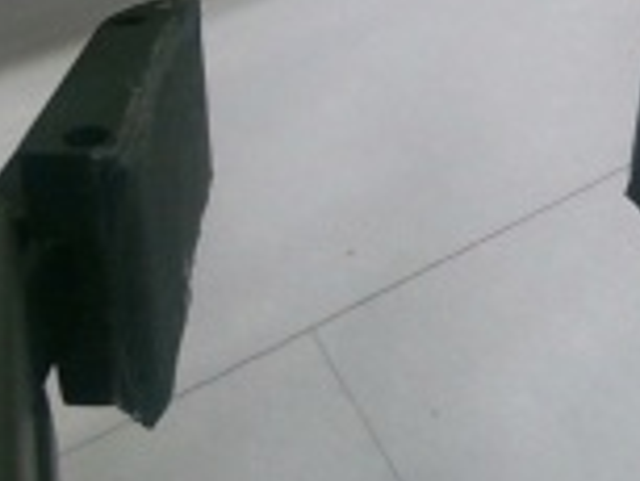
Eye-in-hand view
How much extra depth does the spot at pixel (382,278) have over the spot at pixel (123,94)? Answer: roughly 2.6 inches
How much extra depth does the spot at pixel (579,94) have over the spot at pixel (353,420)? Answer: roughly 1.4 inches
Length of the straight line joining the spot at pixel (579,94) and the spot at pixel (566,290)? Answer: roughly 1.7 inches
Camera-to-spot at pixel (495,340) range? Answer: roughly 6.0 inches
what is distance of the spot at pixel (286,181) to the camera Answer: roughly 6.4 inches
